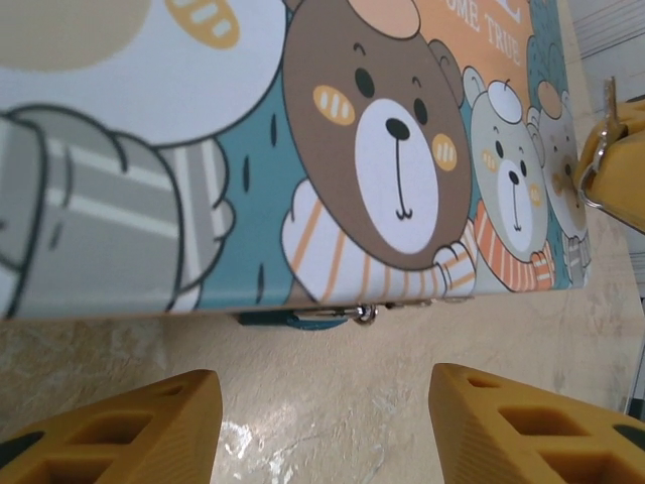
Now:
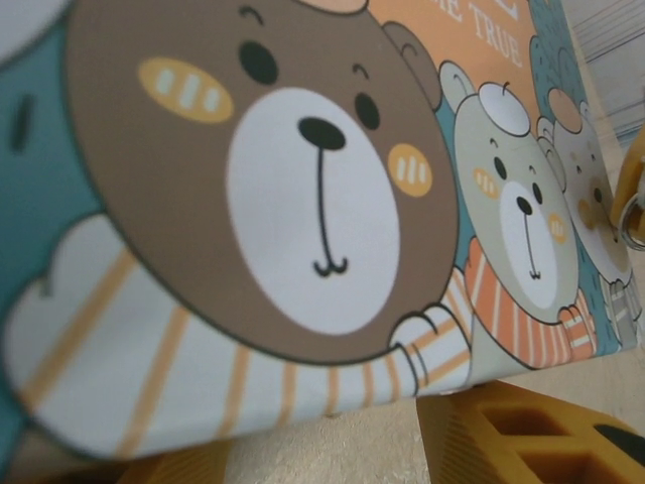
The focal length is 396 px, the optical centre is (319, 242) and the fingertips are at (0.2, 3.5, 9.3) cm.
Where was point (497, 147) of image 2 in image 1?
[498, 133]
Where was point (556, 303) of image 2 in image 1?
[530, 248]
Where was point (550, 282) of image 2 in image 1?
[527, 234]
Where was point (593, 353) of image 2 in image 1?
[551, 286]
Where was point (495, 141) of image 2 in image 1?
[497, 128]
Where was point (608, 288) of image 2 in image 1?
[567, 242]
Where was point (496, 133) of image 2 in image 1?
[498, 122]
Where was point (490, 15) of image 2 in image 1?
[499, 22]
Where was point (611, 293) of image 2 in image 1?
[569, 246]
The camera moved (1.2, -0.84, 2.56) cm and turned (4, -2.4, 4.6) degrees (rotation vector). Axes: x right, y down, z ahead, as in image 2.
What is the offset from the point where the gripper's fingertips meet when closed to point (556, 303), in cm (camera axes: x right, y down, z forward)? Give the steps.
Match in image 1: (530, 248)
Lens distortion: small
Without the rotation = (530, 248) rotated by (-4, 2.4, -4.6) degrees = (553, 258)
Shift in y = 258 − 303 = -45 px
Pixels from centre = 258 − 242 = 16 px
Depth = (focal length × move down − pixels from centre × move ahead) / shift = (396 × (-0.84) − 16 × 2.56) / (-45) = (-332.64 − 40.96) / (-45) = -373.6 / (-45) = 8.3 cm
Right of the camera = (x − centre x) × depth / focal length = (556 − 319) × 8.3 / 396 = 5.0 cm
Down from the camera = (y − centre y) × depth / focal length = (303 − 242) × 8.3 / 396 = 1.3 cm
Offset = (right, down, depth) − fingertips = (5.0, 1.3, 8.3) − (0.2, 3.5, 9.3) = (4.8, -2.2, -1.0) cm
Between the fingers? no
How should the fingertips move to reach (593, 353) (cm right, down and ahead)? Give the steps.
Match in image 1: (551, 286)
Lens distortion: small
Without the rotation = (551, 286) rotated by (-4, 2.4, -4.6) degrees = (580, 296)
Shift in y = 296 − 353 = -57 px
Pixels from centre = 296 − 242 = 54 px
Depth = (focal length × move down − pixels from centre × move ahead) / shift = (396 × (-0.84) − 54 × 2.56) / (-57) = (-332.64 − 138.24) / (-57) = -470.88 / (-57) = 8.3 cm
Right of the camera = (x − centre x) × depth / focal length = (593 − 319) × 8.3 / 396 = 5.7 cm
Down from the camera = (y − centre y) × depth / focal length = (353 − 242) × 8.3 / 396 = 2.3 cm
Offset = (right, down, depth) − fingertips = (5.7, 2.3, 8.3) − (0.2, 3.5, 9.3) = (5.5, -1.2, -1.0) cm
Between the fingers? no
